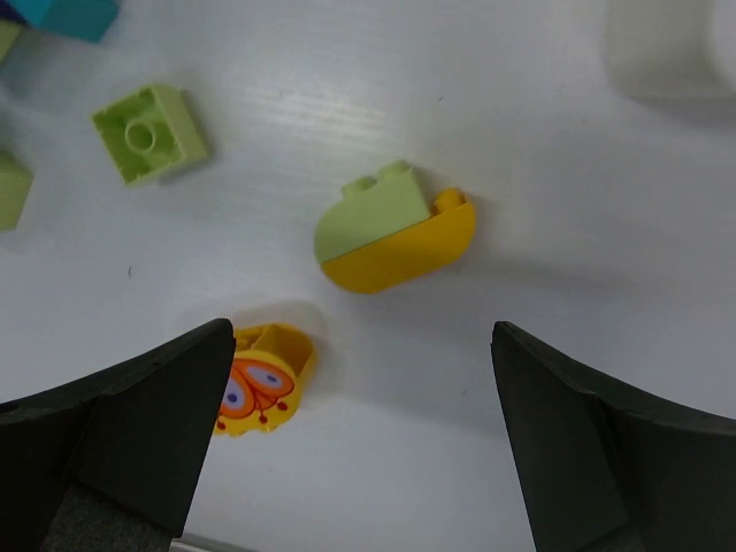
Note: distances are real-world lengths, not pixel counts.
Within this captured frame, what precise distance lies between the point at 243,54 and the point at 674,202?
19.1cm

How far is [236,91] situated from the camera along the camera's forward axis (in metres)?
0.192

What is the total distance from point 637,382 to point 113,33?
0.282 meters

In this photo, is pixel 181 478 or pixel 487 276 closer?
pixel 181 478

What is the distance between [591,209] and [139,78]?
20.3 centimetres

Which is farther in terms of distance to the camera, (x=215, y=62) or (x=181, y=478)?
(x=215, y=62)

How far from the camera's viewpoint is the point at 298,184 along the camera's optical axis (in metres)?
0.201

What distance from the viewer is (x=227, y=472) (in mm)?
250

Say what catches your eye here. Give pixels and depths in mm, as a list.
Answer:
- lime green lego (151, 136): 186 mm
- yellow butterfly-print lego (259, 384): 197 mm

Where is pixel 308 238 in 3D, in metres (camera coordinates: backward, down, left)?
(-0.207, -0.016, 0.032)

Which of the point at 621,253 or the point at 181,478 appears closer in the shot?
the point at 181,478

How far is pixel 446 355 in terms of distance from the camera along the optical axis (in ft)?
0.710

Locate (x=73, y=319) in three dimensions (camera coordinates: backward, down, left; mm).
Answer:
(-233, 24, 159)

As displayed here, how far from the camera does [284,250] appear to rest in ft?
0.689

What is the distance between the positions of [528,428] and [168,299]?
18.2cm

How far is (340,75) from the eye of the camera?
186 mm

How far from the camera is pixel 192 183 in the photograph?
0.675ft

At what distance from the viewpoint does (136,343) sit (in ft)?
0.765
